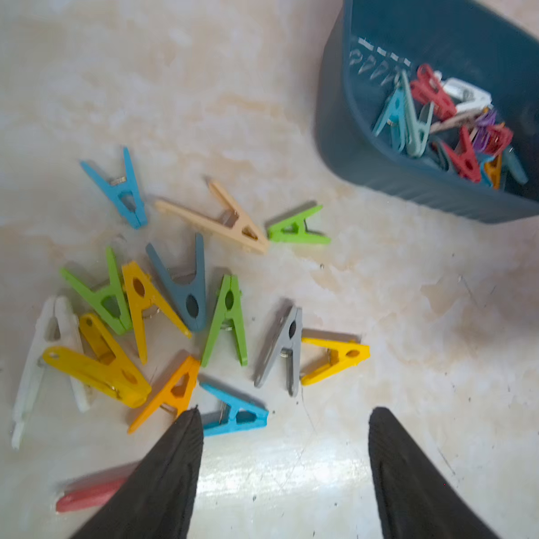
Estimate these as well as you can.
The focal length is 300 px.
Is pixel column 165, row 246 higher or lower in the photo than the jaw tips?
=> Pixel column 165, row 246 is higher in the photo.
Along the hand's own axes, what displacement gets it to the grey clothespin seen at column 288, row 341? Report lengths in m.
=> Go 0.006 meters to the right, 0.054 meters down and 0.101 meters forward.
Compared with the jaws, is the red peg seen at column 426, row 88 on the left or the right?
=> Hmm, right.
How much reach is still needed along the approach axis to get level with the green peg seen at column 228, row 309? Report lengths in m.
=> About 0.102 meters.
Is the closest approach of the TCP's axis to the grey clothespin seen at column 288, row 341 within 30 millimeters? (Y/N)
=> N.
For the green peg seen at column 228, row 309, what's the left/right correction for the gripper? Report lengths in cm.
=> Around 3.3 centimeters to the left.
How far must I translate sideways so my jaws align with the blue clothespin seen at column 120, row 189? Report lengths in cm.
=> Approximately 9.9 centimeters to the left.
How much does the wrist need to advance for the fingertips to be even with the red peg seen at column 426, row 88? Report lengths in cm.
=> Estimated 26.5 centimeters.
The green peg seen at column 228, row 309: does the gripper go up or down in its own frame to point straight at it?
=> For pointing at the green peg seen at column 228, row 309, the required vertical shift in gripper coordinates is down.
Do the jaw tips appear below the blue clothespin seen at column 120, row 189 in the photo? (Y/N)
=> Y.
